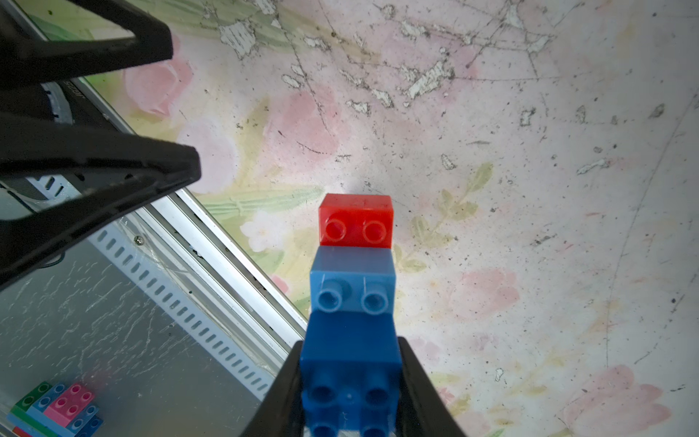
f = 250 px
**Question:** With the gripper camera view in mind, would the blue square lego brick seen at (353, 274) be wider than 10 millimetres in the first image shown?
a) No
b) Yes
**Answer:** b)

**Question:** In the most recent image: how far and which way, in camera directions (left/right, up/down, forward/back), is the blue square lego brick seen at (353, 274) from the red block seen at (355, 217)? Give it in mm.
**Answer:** left by 1 millimetre, down by 19 millimetres, back by 15 millimetres

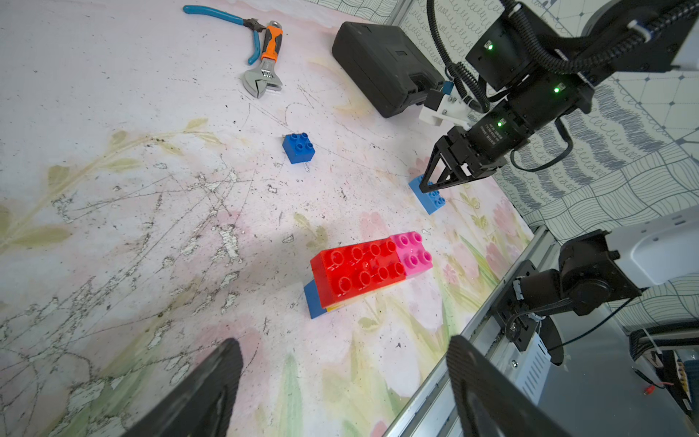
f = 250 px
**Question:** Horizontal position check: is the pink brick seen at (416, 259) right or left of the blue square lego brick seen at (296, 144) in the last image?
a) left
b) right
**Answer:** b)

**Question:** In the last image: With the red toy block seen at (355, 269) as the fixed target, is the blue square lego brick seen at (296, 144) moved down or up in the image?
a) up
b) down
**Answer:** b)

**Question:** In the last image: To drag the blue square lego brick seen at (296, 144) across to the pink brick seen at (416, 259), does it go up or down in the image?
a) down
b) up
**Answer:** a)

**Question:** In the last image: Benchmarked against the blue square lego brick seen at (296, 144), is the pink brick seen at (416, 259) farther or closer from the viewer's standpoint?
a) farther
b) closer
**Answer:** b)

